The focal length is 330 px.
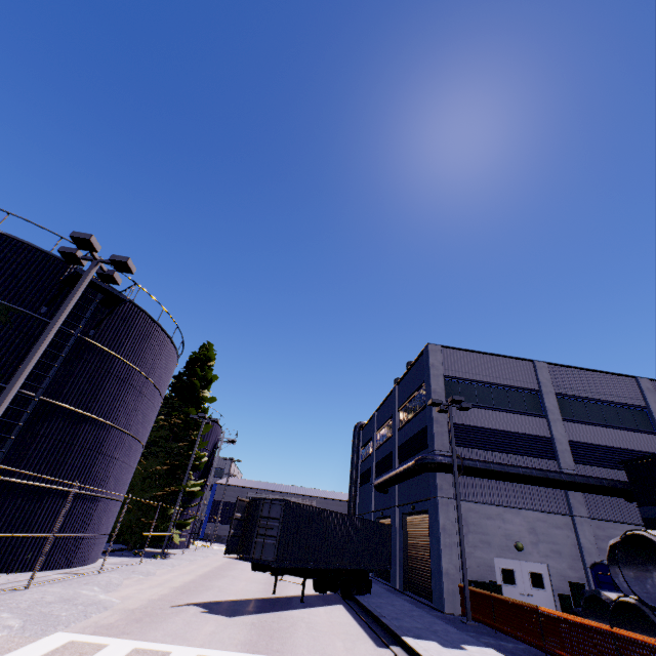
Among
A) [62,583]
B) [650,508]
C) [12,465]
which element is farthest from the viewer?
[650,508]

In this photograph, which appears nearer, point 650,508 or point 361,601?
point 361,601

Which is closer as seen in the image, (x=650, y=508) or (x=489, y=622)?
(x=489, y=622)

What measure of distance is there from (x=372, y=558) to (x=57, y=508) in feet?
52.5

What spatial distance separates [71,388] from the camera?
1489 cm

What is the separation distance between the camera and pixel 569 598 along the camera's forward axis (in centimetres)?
1675

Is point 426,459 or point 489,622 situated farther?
point 426,459

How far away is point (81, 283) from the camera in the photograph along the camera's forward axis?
36.7 ft

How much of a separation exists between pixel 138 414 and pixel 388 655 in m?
16.4

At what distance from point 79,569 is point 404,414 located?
22183mm

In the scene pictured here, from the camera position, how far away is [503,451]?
20516 mm

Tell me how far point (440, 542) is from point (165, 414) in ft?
87.5

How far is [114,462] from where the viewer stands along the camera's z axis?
56.0 feet

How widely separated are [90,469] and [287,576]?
1559 centimetres

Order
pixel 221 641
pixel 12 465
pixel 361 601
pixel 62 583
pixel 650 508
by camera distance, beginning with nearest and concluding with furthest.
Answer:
pixel 221 641, pixel 62 583, pixel 12 465, pixel 361 601, pixel 650 508

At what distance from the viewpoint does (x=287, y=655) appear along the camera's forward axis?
8141mm

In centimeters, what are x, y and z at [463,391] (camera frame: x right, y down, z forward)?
(934, 433, 2255)

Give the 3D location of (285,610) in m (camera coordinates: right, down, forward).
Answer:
(-1.67, 11.08, 12.88)

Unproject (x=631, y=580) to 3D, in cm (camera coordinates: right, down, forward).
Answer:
(944, 785, 1019)

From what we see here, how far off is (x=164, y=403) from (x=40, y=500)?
16.4 m

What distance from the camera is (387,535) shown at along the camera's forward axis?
827 inches

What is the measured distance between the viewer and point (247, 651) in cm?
806

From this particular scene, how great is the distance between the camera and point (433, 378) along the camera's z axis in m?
22.4
